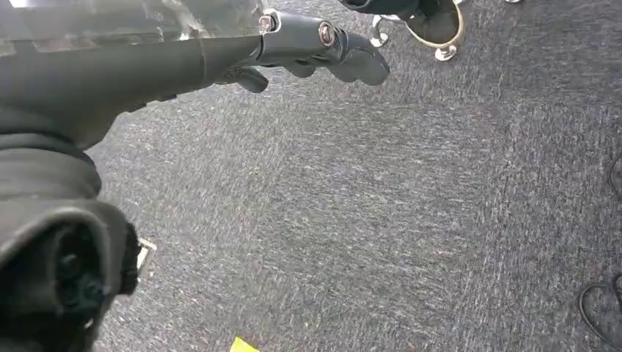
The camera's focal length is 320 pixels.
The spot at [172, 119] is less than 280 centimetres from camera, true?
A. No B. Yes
B
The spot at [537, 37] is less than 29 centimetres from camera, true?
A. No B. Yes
A
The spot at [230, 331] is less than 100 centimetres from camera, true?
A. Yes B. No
A
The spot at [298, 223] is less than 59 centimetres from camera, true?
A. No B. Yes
A
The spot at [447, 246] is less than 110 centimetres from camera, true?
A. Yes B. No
A
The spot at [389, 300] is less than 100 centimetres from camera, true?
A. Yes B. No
A
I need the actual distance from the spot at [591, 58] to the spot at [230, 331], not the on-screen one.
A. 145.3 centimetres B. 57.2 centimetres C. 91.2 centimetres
C
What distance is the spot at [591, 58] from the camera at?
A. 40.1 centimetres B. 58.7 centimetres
B
